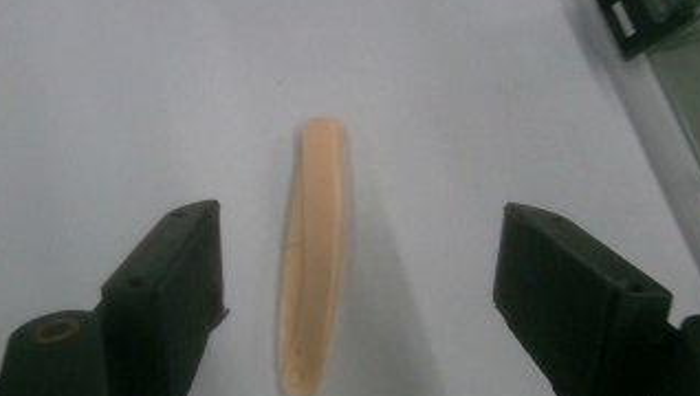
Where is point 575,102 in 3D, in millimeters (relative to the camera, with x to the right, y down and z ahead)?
(75, -32, 165)

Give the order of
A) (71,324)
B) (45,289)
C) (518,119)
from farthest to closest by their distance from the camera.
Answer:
(518,119)
(45,289)
(71,324)

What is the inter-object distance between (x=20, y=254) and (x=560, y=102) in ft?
0.58

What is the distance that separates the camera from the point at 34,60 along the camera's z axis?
0.15 meters

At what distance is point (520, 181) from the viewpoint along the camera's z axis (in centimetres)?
15.7

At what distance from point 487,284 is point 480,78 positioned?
0.224ft

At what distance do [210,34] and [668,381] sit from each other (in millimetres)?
150

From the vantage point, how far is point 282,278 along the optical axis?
14.1 centimetres

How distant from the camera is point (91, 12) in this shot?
0.15 metres

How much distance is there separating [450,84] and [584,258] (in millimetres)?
97

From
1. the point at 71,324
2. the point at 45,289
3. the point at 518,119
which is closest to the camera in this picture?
the point at 71,324

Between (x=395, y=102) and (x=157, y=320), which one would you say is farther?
(x=395, y=102)

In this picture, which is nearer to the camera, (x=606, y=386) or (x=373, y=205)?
(x=606, y=386)

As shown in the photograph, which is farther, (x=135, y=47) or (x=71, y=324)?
(x=135, y=47)

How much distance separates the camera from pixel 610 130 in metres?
0.16

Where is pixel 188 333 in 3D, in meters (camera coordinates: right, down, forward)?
(-0.026, 0.022, 0.076)

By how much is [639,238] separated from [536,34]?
2.98 inches

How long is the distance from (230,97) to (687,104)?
147 mm

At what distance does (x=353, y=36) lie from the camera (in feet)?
0.53

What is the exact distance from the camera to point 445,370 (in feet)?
0.46

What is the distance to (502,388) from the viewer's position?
14.1 centimetres

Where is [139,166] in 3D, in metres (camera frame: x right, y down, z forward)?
(-0.066, -0.010, 0.145)

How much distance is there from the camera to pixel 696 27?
0.15 m
